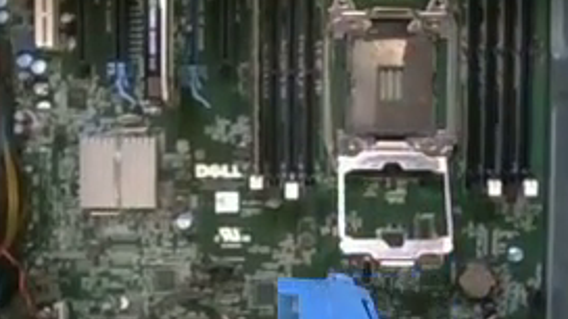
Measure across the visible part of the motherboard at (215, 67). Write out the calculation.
True size ≈ 30.7 cm
Opposite edges: (15, 67), (546, 67)
Size in the image = 546 - 15 = 531 px
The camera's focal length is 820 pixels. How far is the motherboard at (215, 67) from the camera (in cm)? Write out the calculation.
Depth = focal length * true size / size in the image = 820 * 30.7 / 531 = 47.4 cm
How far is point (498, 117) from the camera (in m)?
0.475
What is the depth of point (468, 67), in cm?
47.3
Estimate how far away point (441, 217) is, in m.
0.479
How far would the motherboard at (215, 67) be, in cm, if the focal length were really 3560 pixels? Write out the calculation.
Depth = focal length * true size / size in the image = 3560 * 30.7 / 531 = 205.8 cm
